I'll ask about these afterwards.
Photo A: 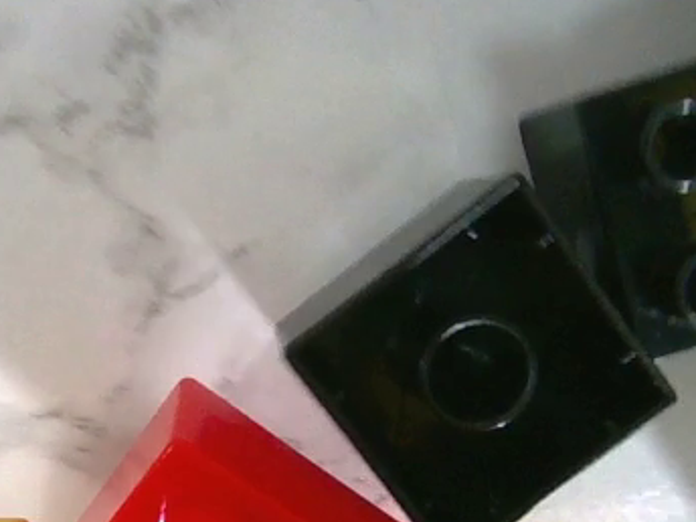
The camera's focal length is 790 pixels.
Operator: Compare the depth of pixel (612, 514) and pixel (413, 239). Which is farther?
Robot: pixel (612, 514)
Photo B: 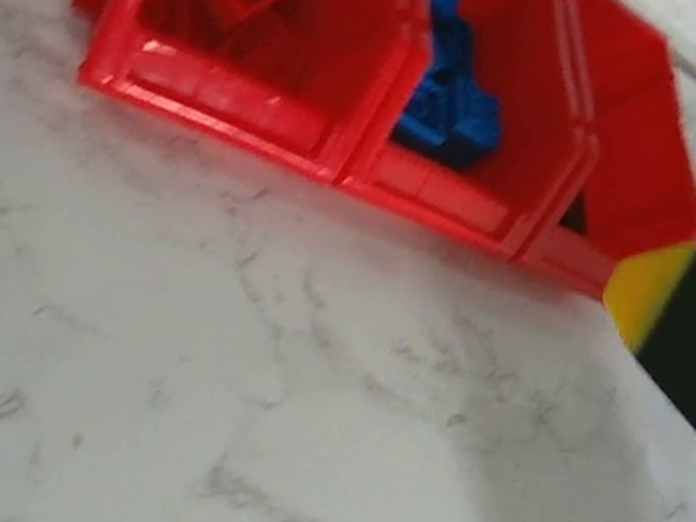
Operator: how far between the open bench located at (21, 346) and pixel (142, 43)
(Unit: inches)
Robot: 4.6
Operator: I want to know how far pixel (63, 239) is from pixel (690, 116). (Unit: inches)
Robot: 25.1
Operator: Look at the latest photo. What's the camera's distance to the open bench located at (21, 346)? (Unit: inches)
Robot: 10.3
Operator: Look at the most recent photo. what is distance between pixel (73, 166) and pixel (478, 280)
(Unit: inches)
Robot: 9.4
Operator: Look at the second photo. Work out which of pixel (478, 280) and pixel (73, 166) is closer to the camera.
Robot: pixel (73, 166)
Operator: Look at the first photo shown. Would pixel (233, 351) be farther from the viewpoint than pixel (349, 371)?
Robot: yes
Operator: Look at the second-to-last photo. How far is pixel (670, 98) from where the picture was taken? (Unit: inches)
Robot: 3.5
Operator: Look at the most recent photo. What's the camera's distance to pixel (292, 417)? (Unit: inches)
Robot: 13.0
